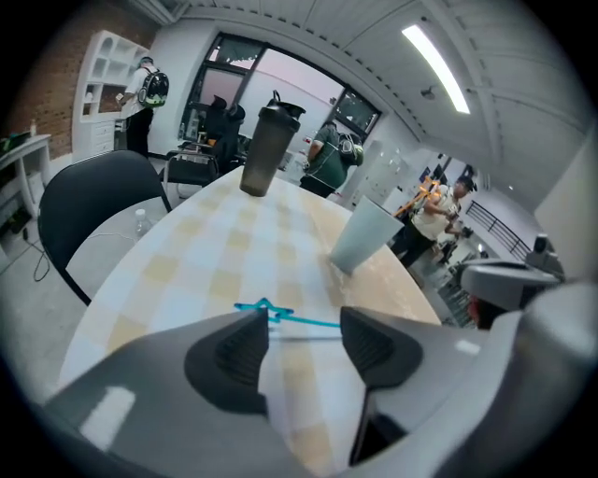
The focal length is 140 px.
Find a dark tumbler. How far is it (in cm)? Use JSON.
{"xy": [277, 127], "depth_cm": 23.1}
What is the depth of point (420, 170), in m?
2.966
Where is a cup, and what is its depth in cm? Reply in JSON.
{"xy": [370, 228], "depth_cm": 18.9}
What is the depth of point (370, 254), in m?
0.218
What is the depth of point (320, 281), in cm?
19.5
